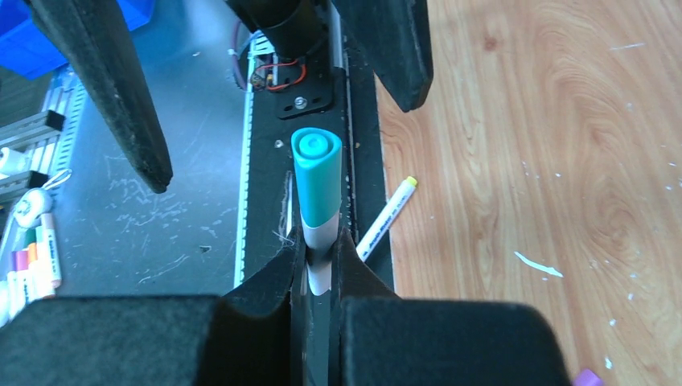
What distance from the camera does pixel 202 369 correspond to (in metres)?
0.03

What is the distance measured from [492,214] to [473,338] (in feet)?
0.89

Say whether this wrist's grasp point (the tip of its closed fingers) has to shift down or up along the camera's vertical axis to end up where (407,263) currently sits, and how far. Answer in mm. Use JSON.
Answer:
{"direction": "down", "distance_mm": 42}

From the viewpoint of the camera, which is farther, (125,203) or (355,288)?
(125,203)

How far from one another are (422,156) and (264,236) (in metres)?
0.17

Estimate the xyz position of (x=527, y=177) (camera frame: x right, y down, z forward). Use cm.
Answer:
(15.3, -1.1, 27.8)

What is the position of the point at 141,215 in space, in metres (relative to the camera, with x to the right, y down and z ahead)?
(-0.246, 0.031, 0.432)

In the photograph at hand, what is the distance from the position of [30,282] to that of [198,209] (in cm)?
27.4

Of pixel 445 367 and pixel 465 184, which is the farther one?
pixel 465 184

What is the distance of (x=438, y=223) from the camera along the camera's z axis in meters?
0.29

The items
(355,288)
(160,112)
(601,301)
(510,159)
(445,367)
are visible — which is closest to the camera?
(445,367)

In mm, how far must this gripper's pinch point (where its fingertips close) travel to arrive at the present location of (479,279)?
173

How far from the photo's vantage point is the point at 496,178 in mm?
287

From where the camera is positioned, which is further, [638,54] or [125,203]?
[125,203]

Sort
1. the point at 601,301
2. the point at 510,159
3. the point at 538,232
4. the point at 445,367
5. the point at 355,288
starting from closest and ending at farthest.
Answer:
1. the point at 445,367
2. the point at 355,288
3. the point at 601,301
4. the point at 538,232
5. the point at 510,159

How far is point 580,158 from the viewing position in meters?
0.27

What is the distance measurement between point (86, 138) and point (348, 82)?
1.430 ft

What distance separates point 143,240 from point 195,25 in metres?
0.33

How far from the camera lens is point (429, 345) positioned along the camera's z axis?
3.1 cm

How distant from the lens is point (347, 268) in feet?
0.32

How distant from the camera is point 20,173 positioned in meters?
0.54

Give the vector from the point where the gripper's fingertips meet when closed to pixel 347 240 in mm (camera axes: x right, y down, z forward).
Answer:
(9, -2, -24)

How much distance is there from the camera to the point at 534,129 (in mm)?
287

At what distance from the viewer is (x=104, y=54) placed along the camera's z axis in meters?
0.06

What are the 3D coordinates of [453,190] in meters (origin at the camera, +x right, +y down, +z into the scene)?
(0.099, 0.000, 0.297)

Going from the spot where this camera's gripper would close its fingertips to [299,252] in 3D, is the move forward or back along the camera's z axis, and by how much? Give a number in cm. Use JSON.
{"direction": "back", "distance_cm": 3.8}
